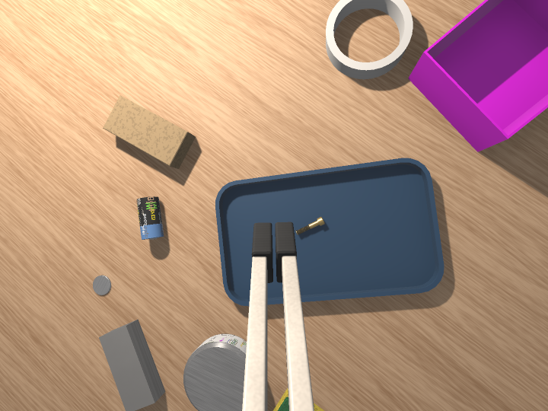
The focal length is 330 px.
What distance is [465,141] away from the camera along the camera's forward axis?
36.4 cm

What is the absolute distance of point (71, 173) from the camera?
0.44 metres

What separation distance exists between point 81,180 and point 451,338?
49.1 centimetres

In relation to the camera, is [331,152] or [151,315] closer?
[331,152]

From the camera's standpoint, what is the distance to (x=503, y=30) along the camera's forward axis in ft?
1.18

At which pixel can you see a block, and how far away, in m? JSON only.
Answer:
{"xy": [132, 366], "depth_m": 0.387}

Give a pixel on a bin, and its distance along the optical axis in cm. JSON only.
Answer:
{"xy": [489, 71], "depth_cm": 36.0}

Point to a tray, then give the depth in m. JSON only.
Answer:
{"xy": [354, 238], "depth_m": 0.375}

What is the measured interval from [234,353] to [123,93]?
0.35 m

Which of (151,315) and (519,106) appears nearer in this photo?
(519,106)

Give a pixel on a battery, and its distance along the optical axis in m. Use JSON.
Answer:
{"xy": [150, 218], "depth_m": 0.392}

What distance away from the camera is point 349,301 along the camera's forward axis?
376 millimetres

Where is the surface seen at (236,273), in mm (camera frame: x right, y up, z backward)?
(-45, -82, -395)

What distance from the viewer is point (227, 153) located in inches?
15.98

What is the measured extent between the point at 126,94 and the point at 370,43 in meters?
0.31

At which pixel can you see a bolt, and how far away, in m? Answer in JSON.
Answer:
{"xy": [310, 225], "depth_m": 0.376}

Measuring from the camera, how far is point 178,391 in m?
0.40

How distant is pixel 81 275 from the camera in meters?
0.43

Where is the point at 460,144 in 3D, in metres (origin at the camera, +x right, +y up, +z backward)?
(0.207, 0.067, -0.364)

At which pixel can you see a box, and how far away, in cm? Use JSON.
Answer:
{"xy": [149, 132], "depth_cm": 39.5}

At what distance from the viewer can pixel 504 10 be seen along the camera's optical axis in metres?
0.36

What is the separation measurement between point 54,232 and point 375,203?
0.42 meters
